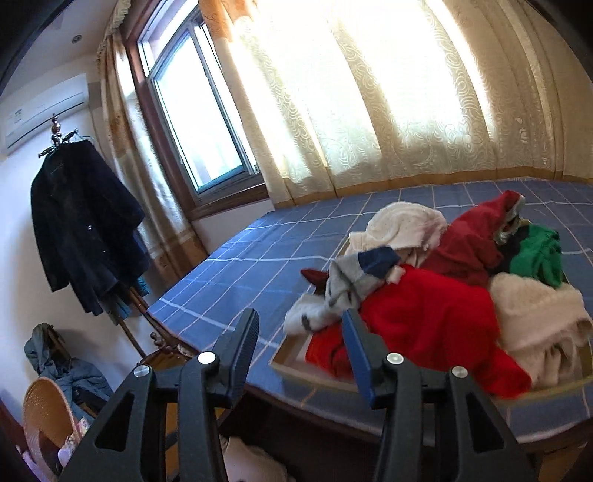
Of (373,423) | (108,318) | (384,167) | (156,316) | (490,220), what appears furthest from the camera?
(108,318)

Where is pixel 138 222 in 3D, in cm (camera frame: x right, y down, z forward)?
(-79.5, -16.4, 91.5)

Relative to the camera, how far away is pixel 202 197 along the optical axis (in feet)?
4.129

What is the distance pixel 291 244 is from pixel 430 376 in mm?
451

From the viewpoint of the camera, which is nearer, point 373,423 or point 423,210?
point 373,423

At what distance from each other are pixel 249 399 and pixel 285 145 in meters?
0.681

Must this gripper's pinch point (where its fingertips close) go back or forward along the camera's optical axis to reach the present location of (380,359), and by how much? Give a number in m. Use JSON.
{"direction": "back", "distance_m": 0.054}

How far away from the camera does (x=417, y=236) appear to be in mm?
220

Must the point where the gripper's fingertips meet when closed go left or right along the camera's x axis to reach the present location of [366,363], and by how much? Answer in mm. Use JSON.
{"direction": "right", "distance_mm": 24}

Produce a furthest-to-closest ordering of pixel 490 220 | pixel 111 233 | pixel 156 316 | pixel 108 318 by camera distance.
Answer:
pixel 108 318 > pixel 111 233 > pixel 156 316 > pixel 490 220

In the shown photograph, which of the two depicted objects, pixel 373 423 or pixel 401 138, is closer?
pixel 373 423

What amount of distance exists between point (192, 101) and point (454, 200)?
4.095ft

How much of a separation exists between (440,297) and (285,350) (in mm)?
155

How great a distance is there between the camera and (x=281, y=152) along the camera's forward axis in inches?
27.16

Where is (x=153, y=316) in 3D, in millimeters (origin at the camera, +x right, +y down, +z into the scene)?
(-346, 144, 451)

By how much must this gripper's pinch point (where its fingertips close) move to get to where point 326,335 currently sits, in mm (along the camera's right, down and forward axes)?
(23, 35, 67)

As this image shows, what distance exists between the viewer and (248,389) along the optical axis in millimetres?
220

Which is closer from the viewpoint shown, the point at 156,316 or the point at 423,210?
the point at 423,210

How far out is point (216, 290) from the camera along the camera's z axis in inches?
17.53

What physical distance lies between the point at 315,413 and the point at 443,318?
134 mm

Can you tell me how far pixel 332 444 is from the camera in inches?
9.37

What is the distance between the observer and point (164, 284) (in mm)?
1404

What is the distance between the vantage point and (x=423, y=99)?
0.386m

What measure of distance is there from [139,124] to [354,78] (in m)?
1.336

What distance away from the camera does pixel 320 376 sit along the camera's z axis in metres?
0.187

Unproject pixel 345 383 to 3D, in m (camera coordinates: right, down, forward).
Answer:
(0.037, 0.100, 0.156)

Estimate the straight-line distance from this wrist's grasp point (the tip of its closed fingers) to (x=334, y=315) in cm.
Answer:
7.7
